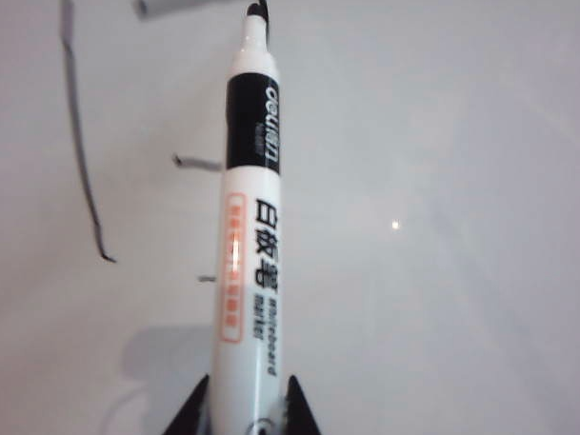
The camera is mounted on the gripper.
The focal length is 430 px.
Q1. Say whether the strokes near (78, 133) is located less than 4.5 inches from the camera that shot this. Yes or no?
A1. no

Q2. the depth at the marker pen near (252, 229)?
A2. 3.7 inches from the camera.

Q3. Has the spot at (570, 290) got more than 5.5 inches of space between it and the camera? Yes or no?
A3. yes

